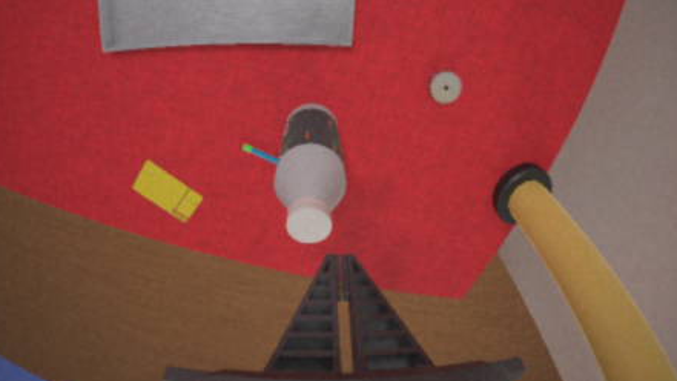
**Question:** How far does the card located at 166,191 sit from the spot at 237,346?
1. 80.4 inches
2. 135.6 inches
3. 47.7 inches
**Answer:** 1

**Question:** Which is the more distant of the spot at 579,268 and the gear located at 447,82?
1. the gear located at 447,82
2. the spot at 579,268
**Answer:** 1

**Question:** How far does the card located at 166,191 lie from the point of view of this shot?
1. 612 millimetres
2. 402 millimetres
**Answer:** 2

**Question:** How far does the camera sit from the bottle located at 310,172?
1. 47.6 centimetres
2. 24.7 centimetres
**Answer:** 2

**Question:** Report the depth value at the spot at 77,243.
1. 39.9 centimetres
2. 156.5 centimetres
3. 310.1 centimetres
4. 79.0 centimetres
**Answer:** 2

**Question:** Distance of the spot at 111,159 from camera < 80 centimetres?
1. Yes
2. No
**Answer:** 1

